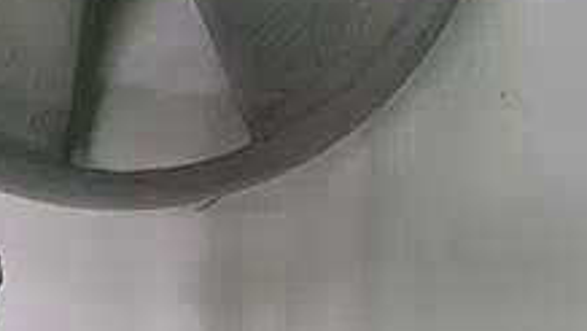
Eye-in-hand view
point (267, 168) ↔ point (138, 117) distance (centimeters) = 7
range to point (521, 178) (centimeters) = 28
dist point (203, 165) to point (521, 178) (centimeters) = 15
camera depth of point (203, 165) (centimeters) = 22
point (122, 138) depth (from camera) (centimeters) = 25
distance point (74, 203) to point (122, 138) (centimeters) = 5
point (74, 203) distance to camera (centimeters) = 22
